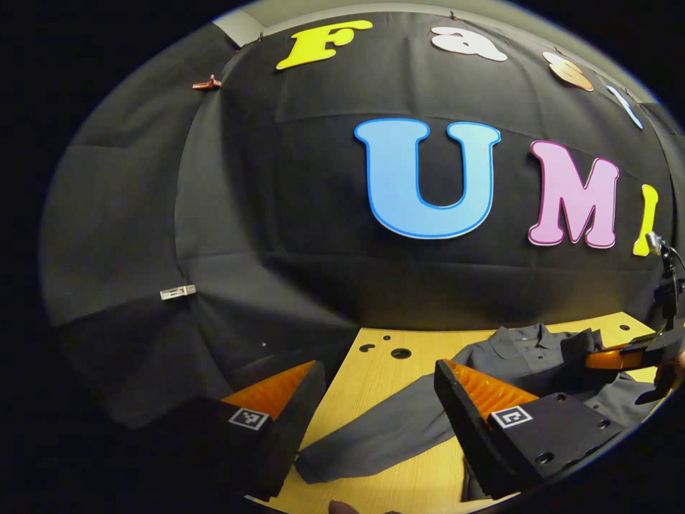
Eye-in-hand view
> Which one is deeper in the image, the point at [290, 392] or the flat sleeve located at [379, 428]?
The more distant is the flat sleeve located at [379, 428].
> Which one is deeper in the image, the point at [468, 397] or the collar located at [509, 341]?
The more distant is the collar located at [509, 341].
> does the point at [396, 276] sit further than 0.4 m away from the lens
Yes
> Give the 3D distance separating the flat sleeve located at [379, 428] and the collar located at [509, 341]. A rough figure will do.
Best guess: 0.47 m.
> What's the 3D distance the point at [468, 397] to the point at [207, 333]? A rough figure will do.
Approximately 0.65 m.
> Tell me how far it is between the point at [212, 228] and the point at [290, 392]. A rough figure will do.
Roughly 0.58 m.
> How far away does the point at [212, 228] sit from the point where this was shot? A rough figure will do.
That's 0.55 m.
> What's the range from the camera to the point at [328, 203]? A rough figure will do.
About 0.53 m from the camera.
